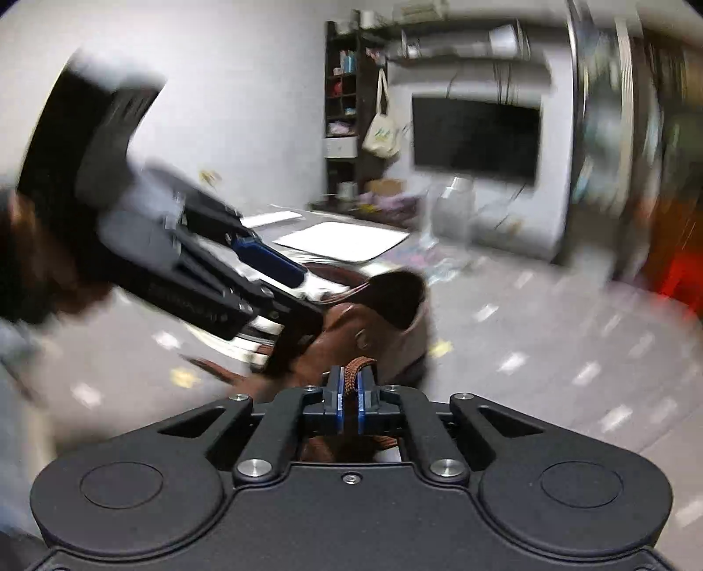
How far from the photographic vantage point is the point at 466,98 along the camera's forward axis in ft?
6.678

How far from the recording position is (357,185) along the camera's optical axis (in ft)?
8.541

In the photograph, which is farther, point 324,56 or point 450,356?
point 324,56

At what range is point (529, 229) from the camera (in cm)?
211.1

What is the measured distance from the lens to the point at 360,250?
23.26 inches

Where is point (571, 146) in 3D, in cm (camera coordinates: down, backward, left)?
(-97.4, -167.9, -146.2)

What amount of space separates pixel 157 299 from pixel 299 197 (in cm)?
263.7

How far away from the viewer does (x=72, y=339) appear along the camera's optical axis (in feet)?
1.027

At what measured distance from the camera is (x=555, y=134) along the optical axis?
5.700 ft

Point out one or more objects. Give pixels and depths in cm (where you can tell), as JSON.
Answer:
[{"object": "shoe", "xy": [374, 325], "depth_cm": 18.8}, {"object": "lace", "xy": [356, 367]}]

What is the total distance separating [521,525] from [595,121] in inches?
90.07

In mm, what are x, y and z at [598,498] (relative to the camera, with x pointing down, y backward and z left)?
(36, -37, -44)

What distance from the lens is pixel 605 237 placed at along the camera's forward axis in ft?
5.431

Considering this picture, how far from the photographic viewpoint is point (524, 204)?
2.074 meters

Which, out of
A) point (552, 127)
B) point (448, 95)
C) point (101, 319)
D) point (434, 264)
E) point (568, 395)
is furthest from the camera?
point (448, 95)

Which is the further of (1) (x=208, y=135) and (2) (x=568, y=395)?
(1) (x=208, y=135)

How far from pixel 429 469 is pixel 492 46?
100.20 inches

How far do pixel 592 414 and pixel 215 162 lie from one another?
7.570ft
